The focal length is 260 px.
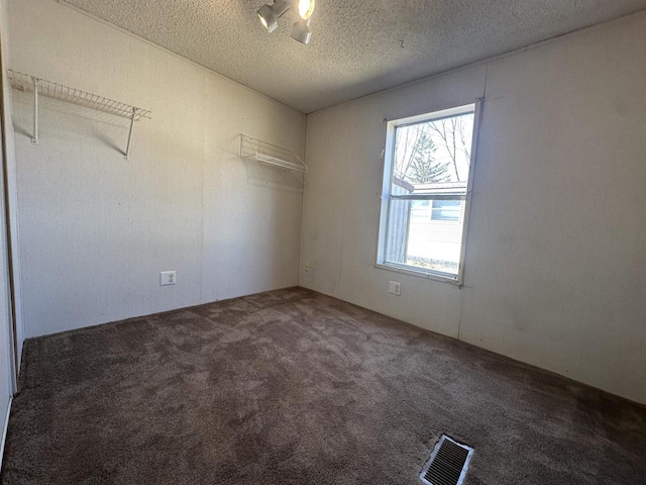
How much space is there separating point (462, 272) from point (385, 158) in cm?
135

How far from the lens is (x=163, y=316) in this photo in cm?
237

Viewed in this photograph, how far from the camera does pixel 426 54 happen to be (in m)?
2.10

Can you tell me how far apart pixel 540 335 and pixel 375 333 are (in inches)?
46.8

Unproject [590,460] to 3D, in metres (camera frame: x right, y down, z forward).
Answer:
(1.19, 0.97, 1.17)

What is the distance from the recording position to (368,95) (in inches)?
112

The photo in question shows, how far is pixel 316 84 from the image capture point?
2.69 meters

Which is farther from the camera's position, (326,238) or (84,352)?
(326,238)

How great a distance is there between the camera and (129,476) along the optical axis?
970 mm

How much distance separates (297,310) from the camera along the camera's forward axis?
2.75m

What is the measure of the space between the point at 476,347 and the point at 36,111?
3.59 m

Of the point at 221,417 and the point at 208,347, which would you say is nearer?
the point at 221,417

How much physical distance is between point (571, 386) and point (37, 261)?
3.68 metres

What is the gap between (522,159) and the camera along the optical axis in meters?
1.97

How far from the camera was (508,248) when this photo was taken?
6.71 feet

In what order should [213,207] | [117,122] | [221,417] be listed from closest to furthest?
[221,417] < [117,122] < [213,207]

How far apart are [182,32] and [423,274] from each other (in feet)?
9.27

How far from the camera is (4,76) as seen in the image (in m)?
1.31

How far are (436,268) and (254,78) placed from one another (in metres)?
2.59

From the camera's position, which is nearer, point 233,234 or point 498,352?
point 498,352

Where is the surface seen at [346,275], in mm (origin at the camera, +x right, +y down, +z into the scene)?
(281, 389, 3125)

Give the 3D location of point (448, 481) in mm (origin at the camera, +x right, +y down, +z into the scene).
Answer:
(497, 944, 1043)

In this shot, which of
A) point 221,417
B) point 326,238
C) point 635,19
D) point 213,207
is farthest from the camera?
point 326,238
